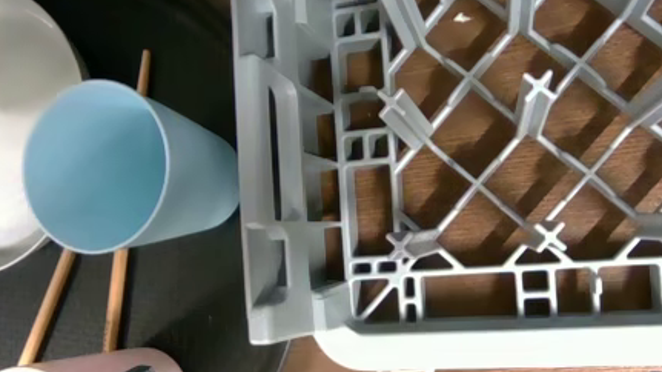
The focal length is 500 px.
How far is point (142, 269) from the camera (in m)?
0.312
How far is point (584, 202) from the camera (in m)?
0.260
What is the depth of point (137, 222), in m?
0.261
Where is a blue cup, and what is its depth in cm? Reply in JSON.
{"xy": [125, 168], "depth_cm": 27.0}
